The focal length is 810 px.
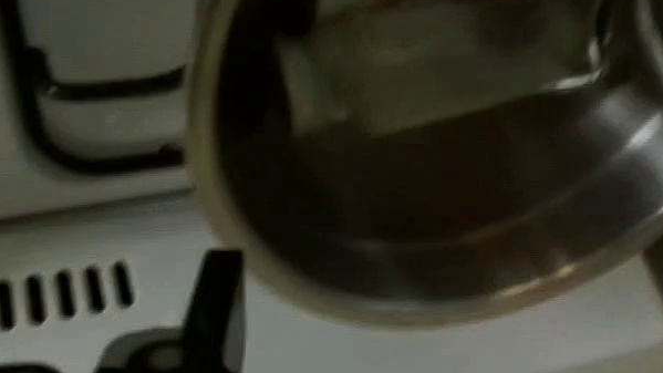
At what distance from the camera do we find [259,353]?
314mm

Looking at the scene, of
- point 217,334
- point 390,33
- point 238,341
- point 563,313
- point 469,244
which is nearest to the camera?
point 217,334

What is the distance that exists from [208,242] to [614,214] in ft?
0.516

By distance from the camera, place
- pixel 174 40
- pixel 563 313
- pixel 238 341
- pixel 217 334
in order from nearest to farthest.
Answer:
pixel 217 334 < pixel 238 341 < pixel 174 40 < pixel 563 313

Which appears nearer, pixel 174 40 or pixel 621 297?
pixel 174 40

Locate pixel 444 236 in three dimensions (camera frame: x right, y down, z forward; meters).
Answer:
(0.037, 0.017, 0.269)

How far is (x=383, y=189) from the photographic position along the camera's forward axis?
0.866ft

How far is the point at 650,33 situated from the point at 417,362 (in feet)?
0.503

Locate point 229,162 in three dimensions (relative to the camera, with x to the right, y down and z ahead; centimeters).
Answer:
(-2.6, -0.6, 20.8)

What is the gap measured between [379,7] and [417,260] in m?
0.083

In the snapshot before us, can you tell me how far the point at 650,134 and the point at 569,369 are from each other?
122 millimetres

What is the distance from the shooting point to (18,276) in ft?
1.010

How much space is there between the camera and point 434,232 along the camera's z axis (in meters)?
0.269

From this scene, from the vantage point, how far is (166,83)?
31.8cm

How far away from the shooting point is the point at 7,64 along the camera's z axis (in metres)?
0.283

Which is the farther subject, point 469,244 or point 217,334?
point 469,244

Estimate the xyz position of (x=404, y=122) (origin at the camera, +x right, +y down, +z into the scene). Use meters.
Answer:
(0.022, -0.020, 0.251)

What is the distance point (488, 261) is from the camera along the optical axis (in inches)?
10.52

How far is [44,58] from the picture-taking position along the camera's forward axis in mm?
288

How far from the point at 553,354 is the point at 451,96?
144 millimetres

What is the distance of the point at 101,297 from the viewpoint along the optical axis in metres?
0.310

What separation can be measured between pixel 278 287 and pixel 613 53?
0.131 metres

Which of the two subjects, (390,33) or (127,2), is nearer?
(390,33)
